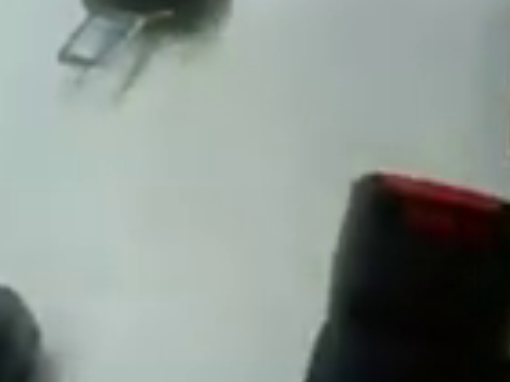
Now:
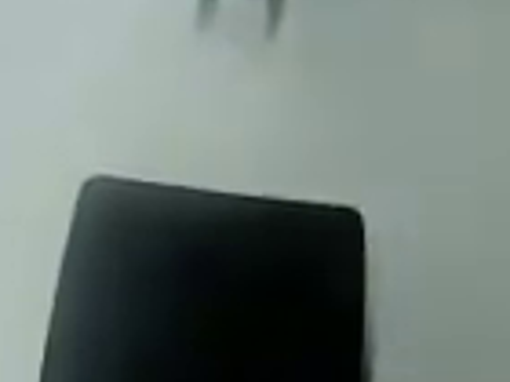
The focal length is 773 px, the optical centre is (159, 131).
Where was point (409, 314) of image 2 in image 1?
[122, 351]
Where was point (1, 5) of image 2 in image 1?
out of view
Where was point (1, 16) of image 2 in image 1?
out of view
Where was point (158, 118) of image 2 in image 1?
out of view
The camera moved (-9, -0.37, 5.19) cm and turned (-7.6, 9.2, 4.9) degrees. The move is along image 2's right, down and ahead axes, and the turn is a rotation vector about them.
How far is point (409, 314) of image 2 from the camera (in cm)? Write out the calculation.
In image 1: (122, 351)
Lens distortion: too large to triangulate
Estimated depth ≈ 15.1 cm
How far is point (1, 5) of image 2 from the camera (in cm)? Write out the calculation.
In image 1: out of view, so can't triangulate
Estimated depth ≈ 20.6 cm
